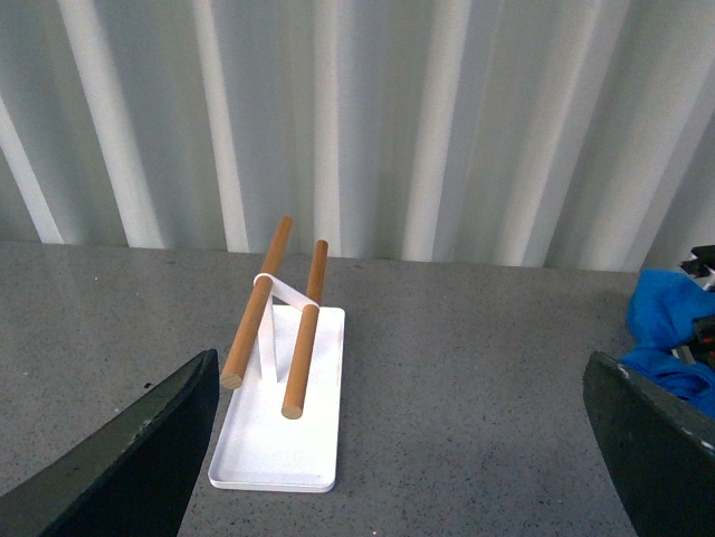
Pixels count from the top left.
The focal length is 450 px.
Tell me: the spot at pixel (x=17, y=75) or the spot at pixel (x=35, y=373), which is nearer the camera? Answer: spot at pixel (x=35, y=373)
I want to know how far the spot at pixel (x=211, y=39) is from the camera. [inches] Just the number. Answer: 20.6
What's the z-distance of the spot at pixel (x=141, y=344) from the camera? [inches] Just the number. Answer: 20.2
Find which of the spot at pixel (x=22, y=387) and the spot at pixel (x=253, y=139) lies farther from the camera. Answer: spot at pixel (x=253, y=139)
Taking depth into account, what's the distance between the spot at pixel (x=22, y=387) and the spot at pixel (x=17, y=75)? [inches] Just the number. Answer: 15.8
